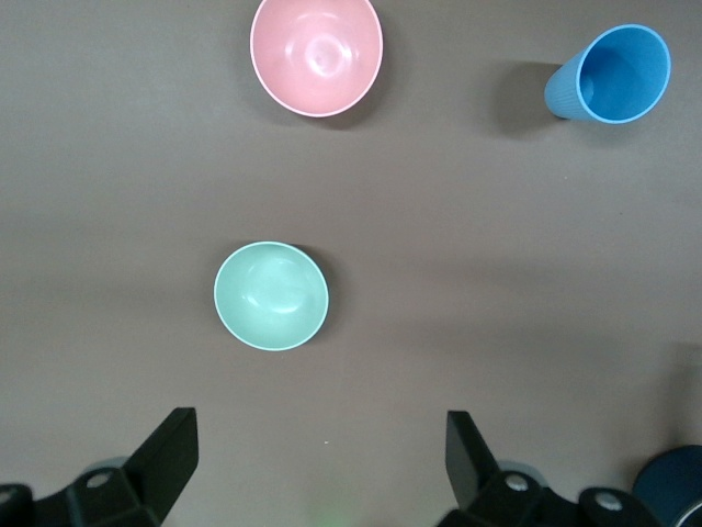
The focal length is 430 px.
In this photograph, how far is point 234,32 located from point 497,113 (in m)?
0.315

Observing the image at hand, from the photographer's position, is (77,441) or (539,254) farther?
(77,441)

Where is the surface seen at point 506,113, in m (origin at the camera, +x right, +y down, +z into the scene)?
(0.177, -0.176, 0.489)

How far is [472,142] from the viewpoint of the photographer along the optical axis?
0.498 metres

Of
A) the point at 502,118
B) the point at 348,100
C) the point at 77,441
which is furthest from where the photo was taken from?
the point at 77,441

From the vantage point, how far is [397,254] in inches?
21.04

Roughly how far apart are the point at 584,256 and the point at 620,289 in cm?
6.7

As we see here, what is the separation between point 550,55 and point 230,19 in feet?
1.185

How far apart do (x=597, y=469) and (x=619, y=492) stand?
627 mm

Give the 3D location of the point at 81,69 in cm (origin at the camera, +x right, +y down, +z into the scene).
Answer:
(-31.9, -22.9, 49.3)

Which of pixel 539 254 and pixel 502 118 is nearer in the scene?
pixel 502 118

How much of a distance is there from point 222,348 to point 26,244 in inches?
11.23

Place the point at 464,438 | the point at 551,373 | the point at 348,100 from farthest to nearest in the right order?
the point at 551,373 > the point at 348,100 > the point at 464,438

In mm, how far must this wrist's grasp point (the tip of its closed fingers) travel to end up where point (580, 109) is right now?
389

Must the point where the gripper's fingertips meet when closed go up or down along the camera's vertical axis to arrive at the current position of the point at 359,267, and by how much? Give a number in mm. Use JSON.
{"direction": "up", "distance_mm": 57}

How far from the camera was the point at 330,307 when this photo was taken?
0.556 m

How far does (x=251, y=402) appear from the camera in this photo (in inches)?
23.37

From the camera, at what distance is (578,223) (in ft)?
1.697

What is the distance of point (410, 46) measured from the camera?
475 millimetres

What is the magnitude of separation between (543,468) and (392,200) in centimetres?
44.2

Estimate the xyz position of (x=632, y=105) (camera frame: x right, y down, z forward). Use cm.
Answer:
(27.3, -15.6, 41.1)

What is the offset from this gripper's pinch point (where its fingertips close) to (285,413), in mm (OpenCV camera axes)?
(-85, 149, 432)

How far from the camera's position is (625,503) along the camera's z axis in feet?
0.306

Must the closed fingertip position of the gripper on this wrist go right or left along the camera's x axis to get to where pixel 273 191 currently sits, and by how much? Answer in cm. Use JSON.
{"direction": "left", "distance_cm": 8.7}

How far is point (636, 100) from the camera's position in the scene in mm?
408

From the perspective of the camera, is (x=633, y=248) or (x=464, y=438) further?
(x=633, y=248)

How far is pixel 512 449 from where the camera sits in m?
0.598
